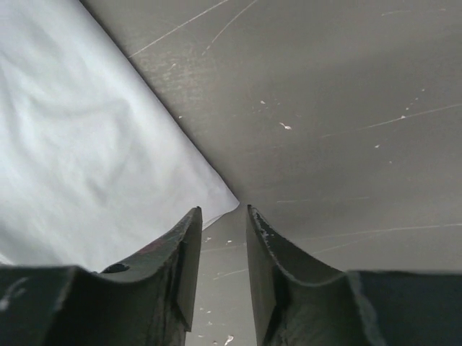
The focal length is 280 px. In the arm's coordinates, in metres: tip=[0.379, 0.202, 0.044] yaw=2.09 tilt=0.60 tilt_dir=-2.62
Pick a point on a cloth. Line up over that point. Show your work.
Cloth: at (102, 173)
Spot straight below the gripper: (224, 196)
Gap right in the picture: about -0.075 m
Gap up in the picture: about 0.013 m
Picture right, in the arm's axes = (cos(yaw), sin(yaw)) = (cos(2.09), sin(2.09)) = (-0.496, 0.868)
Picture up, in the arm's axes = (-sin(yaw), cos(yaw)) = (-0.868, -0.496)
Move = gap right * picture right + gap up * picture up = -0.075 * (-0.496, 0.868) + 0.013 * (-0.868, -0.496) = (0.026, -0.072) m
Goal = tip + move = (0.379, 0.202) + (0.026, -0.072) = (0.405, 0.130) m
Distance to move = sqrt(0.026^2 + (-0.072)^2) = 0.077 m
Lined up before moving (within 0.02 m)? 0.077 >= 0.02, so no
